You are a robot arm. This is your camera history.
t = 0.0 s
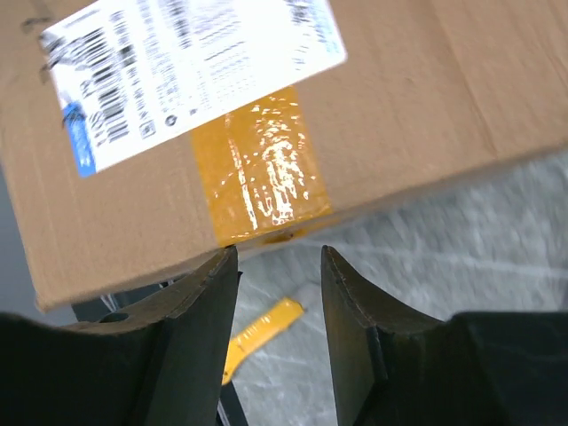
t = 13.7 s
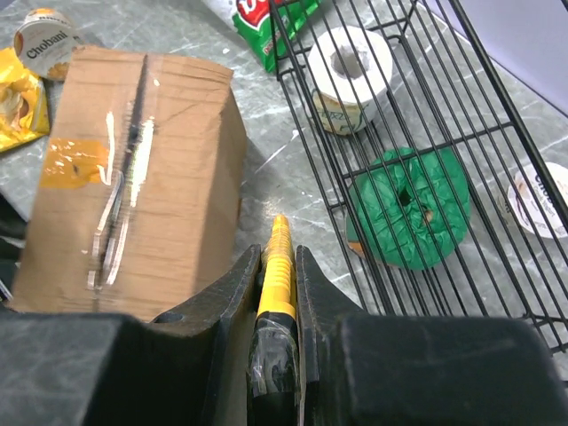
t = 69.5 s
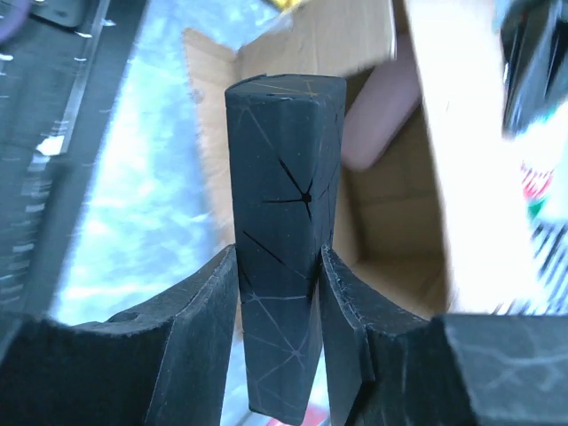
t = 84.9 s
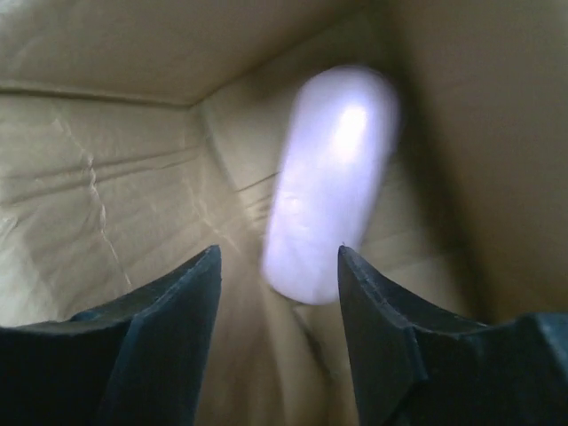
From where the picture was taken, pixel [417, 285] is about 25.3 centimeters away.
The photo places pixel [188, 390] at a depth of 10.4 centimeters.
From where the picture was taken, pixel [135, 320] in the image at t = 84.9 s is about 7.1 centimeters away.
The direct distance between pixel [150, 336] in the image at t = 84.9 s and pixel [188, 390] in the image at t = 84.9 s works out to 3.7 centimeters.
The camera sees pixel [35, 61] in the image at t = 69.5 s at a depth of 32.8 centimeters.
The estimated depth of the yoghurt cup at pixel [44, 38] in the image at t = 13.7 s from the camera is 48.3 centimeters.
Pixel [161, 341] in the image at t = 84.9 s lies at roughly 8.4 centimeters from the camera.
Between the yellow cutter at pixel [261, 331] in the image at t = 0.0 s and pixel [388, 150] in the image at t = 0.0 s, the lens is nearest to pixel [388, 150] in the image at t = 0.0 s.
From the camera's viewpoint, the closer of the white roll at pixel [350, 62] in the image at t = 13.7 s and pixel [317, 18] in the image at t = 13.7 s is the white roll at pixel [350, 62] in the image at t = 13.7 s.
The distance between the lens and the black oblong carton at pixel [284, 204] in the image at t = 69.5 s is 12.0 centimeters.
